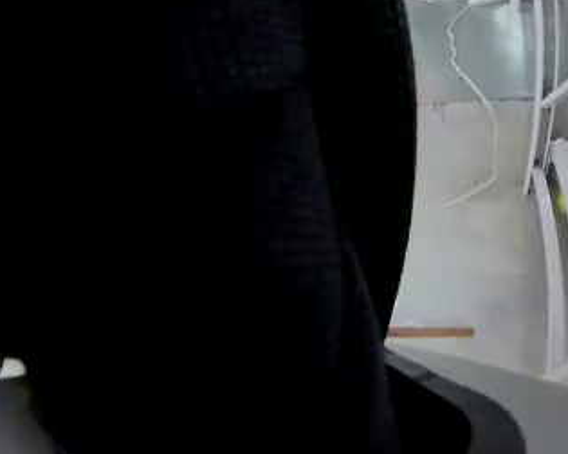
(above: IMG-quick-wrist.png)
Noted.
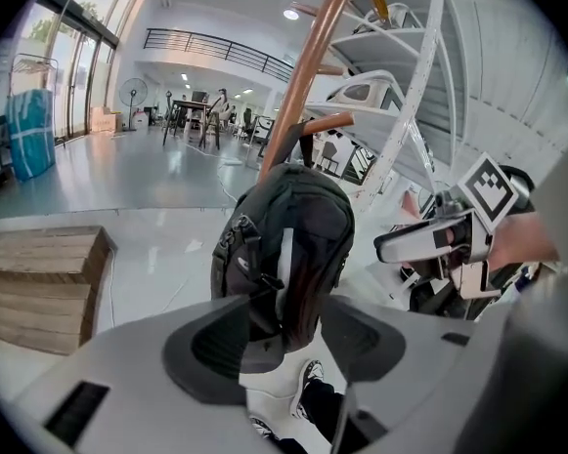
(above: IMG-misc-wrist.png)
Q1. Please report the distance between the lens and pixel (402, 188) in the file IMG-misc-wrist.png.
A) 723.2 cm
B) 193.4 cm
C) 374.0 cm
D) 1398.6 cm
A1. B

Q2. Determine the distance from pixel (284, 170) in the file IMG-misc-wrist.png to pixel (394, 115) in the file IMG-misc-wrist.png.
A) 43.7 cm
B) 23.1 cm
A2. A

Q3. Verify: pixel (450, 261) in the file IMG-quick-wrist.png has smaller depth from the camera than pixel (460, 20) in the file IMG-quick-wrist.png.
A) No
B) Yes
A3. B

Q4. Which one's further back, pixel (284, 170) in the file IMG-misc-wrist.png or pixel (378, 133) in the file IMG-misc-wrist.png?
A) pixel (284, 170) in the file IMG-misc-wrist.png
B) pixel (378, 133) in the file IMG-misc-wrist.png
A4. B

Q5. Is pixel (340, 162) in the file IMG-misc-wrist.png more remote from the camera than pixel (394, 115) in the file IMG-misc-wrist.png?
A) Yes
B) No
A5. A

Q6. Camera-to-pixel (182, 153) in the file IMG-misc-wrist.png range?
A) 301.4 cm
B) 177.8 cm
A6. B

